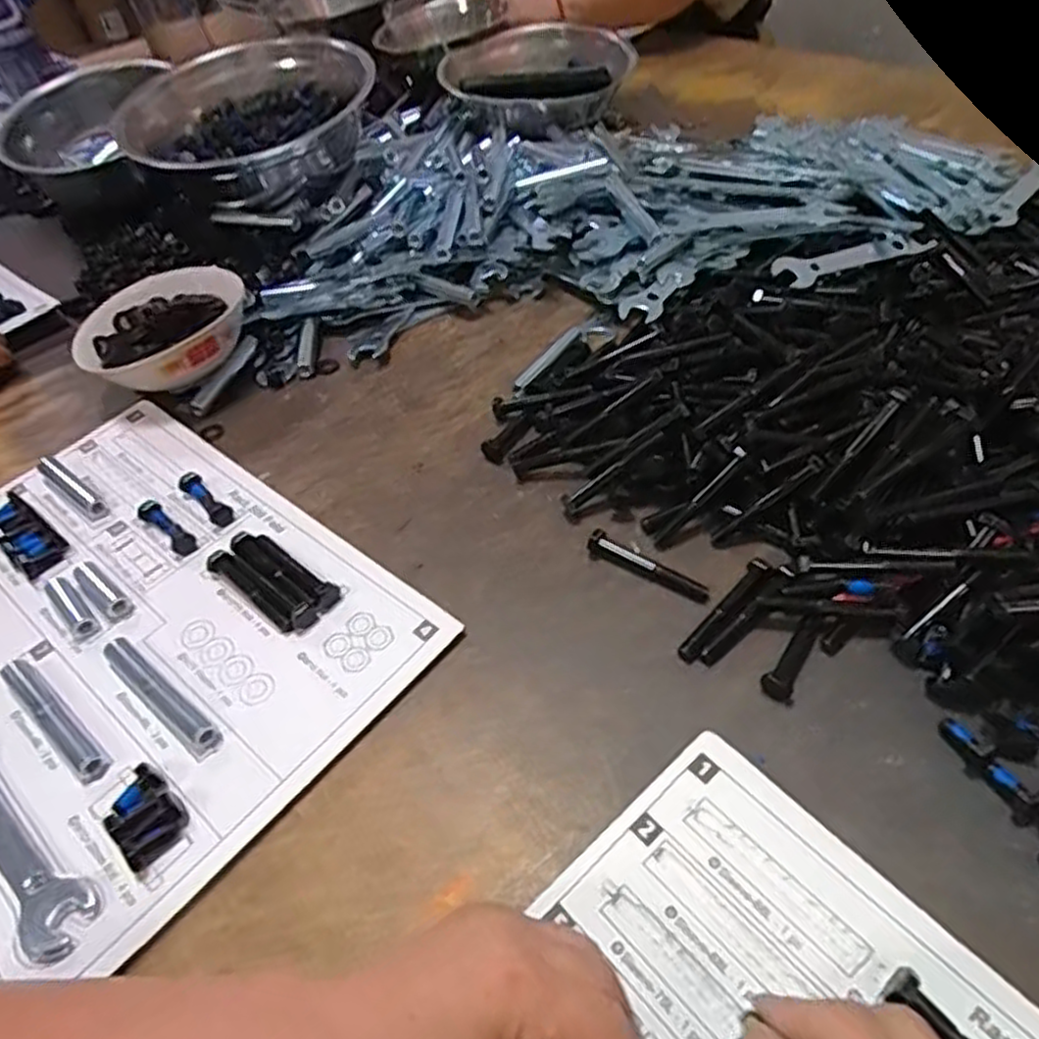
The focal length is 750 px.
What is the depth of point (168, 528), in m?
0.511
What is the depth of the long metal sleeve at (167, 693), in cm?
42.7
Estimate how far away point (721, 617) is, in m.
0.435
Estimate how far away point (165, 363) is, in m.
0.604
